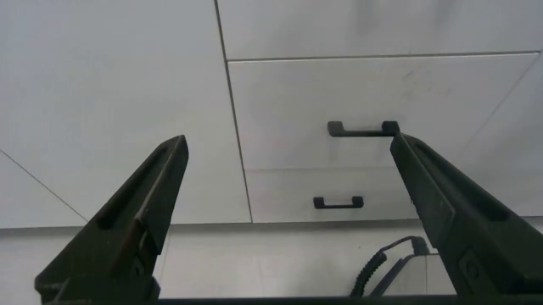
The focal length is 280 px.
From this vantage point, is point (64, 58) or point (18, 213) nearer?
point (64, 58)

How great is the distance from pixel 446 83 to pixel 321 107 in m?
0.161

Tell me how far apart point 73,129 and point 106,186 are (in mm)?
170

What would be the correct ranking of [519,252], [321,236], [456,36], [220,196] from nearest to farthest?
[519,252], [456,36], [220,196], [321,236]

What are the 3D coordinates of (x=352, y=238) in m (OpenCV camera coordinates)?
(0.226, 0.222, 0.746)

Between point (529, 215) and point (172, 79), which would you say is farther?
point (529, 215)

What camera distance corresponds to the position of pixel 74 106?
0.379 m

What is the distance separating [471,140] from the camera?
43.5 centimetres

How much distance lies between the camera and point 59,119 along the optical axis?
0.400 meters

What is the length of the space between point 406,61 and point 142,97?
0.338 metres

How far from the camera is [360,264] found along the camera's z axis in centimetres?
70.2

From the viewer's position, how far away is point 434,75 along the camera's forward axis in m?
0.341

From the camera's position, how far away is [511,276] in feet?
0.216

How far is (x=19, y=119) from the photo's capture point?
397 mm

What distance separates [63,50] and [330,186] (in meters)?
0.451

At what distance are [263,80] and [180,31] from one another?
109mm

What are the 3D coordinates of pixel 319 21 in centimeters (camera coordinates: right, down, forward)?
(5.3, -14.4, 29.0)

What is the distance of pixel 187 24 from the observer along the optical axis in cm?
29.2

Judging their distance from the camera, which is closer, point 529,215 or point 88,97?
point 88,97

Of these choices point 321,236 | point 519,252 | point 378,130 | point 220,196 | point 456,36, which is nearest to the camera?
point 519,252

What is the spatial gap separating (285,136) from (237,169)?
12.0 cm

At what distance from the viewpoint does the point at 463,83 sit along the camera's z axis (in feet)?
1.153

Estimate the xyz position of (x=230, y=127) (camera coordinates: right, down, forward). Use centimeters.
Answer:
(-5.9, -4.4, 41.5)
